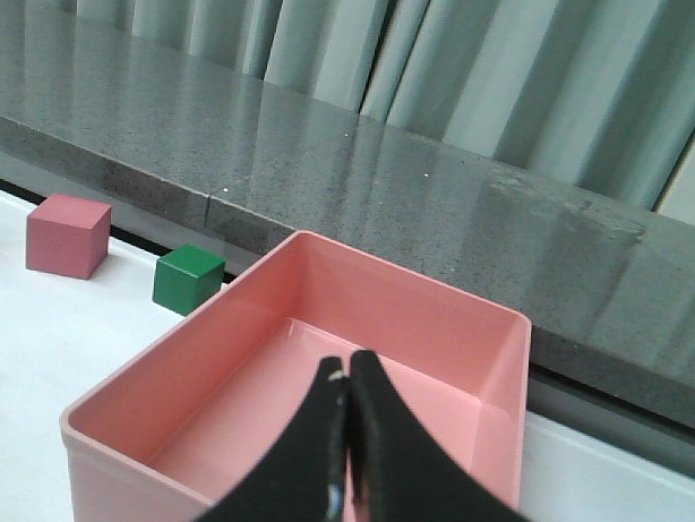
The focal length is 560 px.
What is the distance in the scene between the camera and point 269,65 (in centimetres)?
120.5

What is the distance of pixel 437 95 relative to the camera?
3.769 feet

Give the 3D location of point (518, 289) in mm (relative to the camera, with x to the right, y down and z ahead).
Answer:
(181, 30, 592)

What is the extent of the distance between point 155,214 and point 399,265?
11.02 inches

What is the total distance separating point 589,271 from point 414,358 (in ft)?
0.923

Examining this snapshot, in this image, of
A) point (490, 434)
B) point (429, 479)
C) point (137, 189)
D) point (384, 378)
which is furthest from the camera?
point (137, 189)

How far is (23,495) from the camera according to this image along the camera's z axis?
357 mm

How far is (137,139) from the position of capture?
683 mm

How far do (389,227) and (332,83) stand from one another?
0.628 metres

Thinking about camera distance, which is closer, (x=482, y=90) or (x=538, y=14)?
(x=538, y=14)

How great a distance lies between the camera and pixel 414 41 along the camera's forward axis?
110.0cm

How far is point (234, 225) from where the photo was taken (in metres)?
0.593

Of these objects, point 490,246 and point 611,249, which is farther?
point 611,249

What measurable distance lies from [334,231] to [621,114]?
2.443ft

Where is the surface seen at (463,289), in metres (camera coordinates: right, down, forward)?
(0.115, 0.028, 0.555)

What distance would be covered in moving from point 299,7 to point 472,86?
395 mm

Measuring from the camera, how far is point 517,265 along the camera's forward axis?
2.139 ft

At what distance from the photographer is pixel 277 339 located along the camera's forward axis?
1.820 ft

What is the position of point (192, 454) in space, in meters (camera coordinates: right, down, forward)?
(-0.111, 0.139, 0.408)

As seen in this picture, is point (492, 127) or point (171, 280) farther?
point (492, 127)

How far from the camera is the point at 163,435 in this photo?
15.76 inches

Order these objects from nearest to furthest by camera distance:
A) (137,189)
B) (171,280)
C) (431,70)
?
1. (171,280)
2. (137,189)
3. (431,70)

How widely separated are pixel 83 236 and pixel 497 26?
0.891 m
